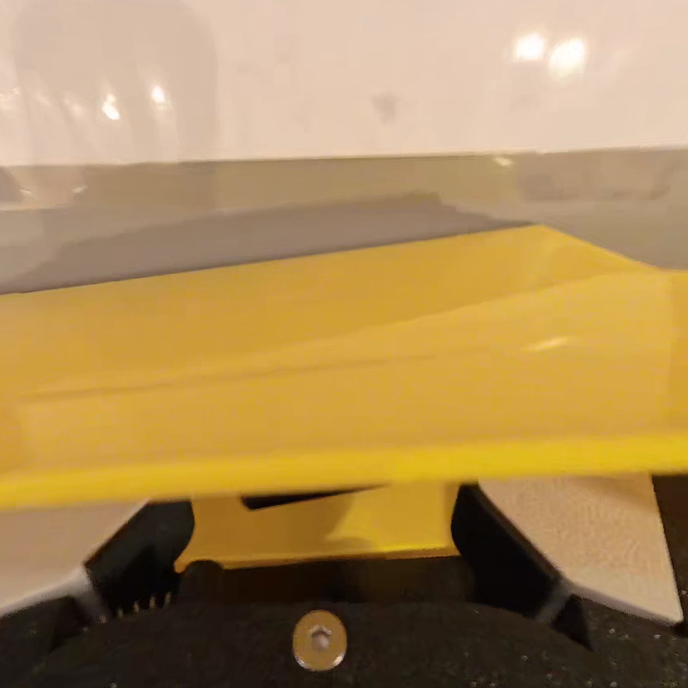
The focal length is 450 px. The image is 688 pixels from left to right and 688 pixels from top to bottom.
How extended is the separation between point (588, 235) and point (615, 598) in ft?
0.33

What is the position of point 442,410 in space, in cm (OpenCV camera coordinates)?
(1.3, 0.9, 6.2)

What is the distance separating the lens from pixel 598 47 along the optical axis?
4.28 inches

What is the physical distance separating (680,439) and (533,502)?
0.03m

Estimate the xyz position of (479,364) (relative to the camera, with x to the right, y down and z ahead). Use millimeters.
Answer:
(19, 3, 66)

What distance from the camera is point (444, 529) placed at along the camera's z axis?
7.4cm

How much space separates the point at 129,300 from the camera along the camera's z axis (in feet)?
0.40

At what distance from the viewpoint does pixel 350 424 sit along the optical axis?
0.06 metres

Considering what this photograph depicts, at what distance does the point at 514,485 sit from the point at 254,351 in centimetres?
5.1

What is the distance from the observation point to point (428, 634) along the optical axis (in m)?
0.05

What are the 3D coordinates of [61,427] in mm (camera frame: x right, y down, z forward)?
(-41, 12, 63)

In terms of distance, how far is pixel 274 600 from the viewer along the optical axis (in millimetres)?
192

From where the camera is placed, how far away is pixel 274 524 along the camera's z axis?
7.39 inches

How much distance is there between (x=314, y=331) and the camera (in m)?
0.09

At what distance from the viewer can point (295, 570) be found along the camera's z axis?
0.648 feet
